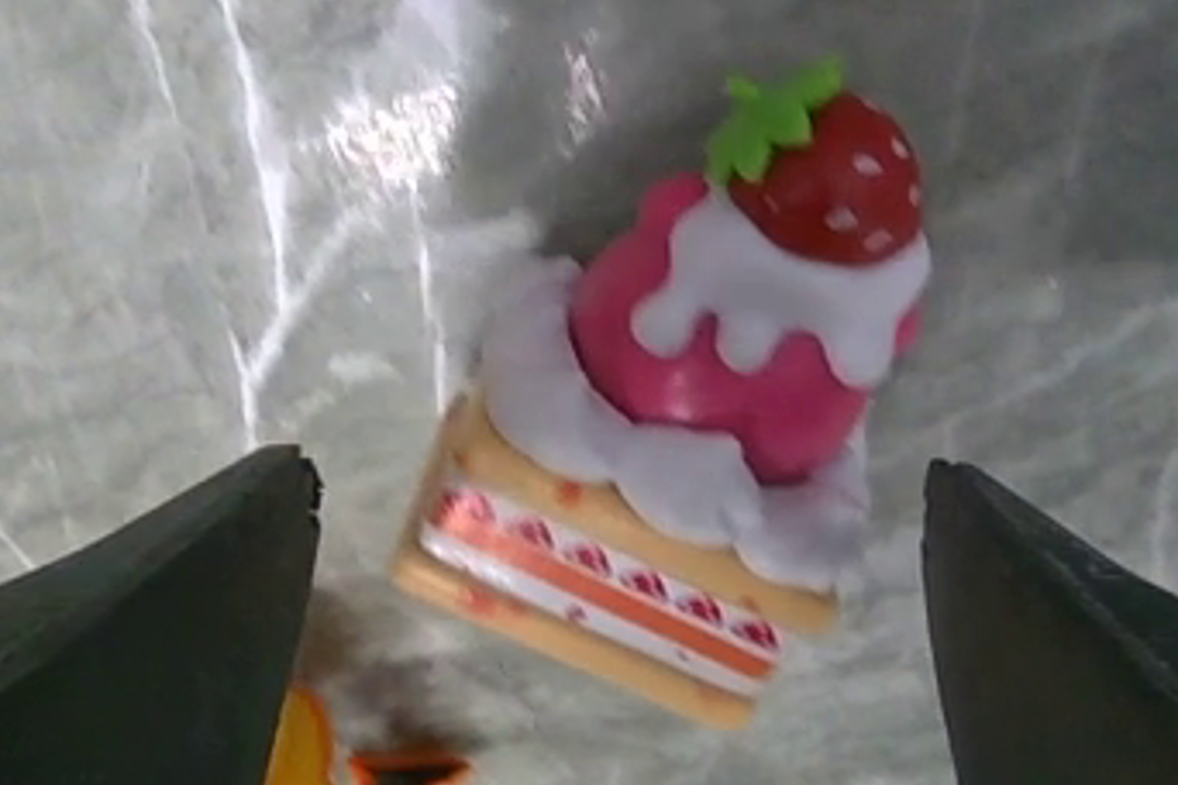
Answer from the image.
### Give your best guess for how wide the small strawberry-topped cream-cake plastic toy is. Use m. Reply in plain English.
Just about 0.046 meters.

### Say the depth of the small strawberry-topped cream-cake plastic toy. Use m. Reply in plain English.
That's 0.149 meters.

### How much length does the small strawberry-topped cream-cake plastic toy have in m? Reply in plain English.
Somewhere around 0.075 meters.

